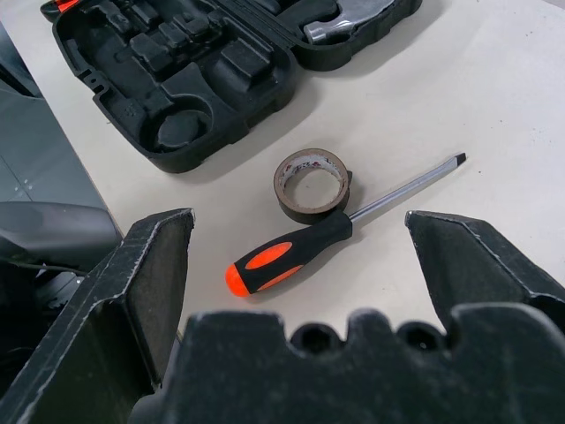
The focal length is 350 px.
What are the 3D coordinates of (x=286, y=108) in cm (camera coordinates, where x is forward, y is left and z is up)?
(27.9, -0.6, 8.2)

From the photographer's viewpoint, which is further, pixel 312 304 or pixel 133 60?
pixel 133 60

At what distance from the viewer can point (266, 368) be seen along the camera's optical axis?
0.04m

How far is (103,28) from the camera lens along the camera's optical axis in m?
0.36

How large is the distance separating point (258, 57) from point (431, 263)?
0.25 meters

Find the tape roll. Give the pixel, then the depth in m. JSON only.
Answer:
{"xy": [310, 181], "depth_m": 0.244}

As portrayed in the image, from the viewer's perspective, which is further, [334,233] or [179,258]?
[334,233]

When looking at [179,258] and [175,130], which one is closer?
[179,258]

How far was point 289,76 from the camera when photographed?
0.857 feet

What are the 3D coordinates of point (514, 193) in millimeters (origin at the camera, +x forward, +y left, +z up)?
(214, -144, 11)

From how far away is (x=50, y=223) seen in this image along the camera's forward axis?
0.45 m

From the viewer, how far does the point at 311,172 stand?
24.7 cm

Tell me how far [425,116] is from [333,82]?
0.08 meters

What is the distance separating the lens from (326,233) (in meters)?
0.21

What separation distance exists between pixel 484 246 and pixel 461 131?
20.2 centimetres

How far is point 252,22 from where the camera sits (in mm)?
295

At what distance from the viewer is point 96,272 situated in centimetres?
6.3

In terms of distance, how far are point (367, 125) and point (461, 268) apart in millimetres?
198
